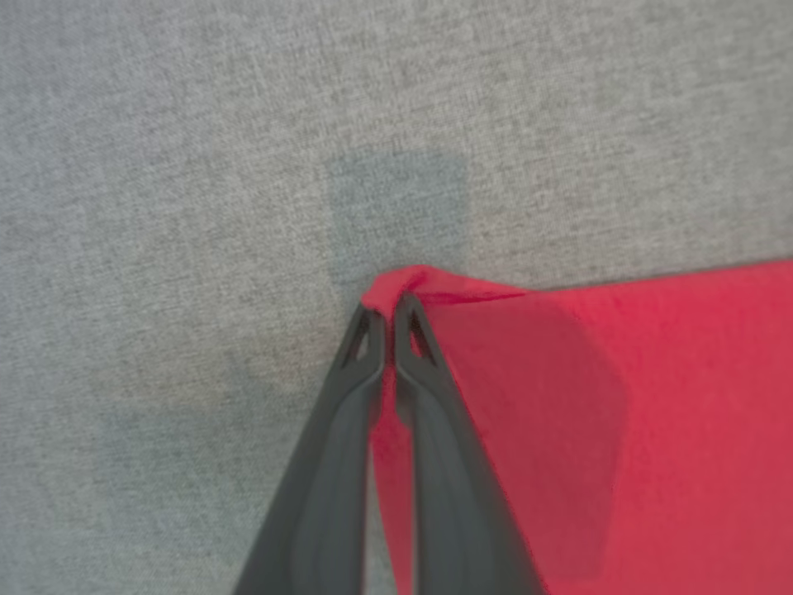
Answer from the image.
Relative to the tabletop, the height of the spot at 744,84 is 0 millimetres.
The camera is 100 millimetres above the tabletop.
